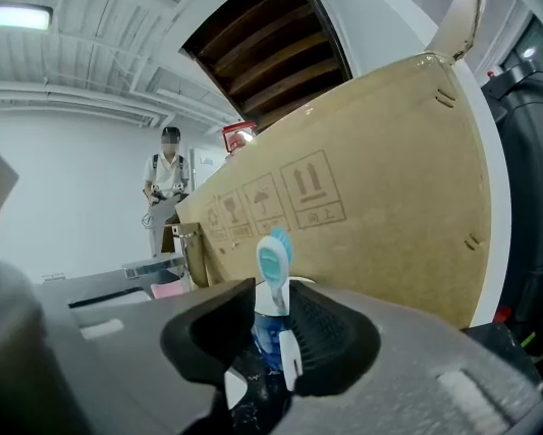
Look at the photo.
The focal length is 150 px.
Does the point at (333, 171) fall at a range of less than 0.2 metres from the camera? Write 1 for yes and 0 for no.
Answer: 1
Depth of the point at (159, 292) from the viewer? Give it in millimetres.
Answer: about 302 millimetres
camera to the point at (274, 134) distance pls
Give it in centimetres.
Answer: about 14.8 centimetres
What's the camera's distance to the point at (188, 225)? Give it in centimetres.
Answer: about 28.1 centimetres
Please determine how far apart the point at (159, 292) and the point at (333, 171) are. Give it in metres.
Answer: about 0.428 metres
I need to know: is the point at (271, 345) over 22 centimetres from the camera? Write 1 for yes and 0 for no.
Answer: 0
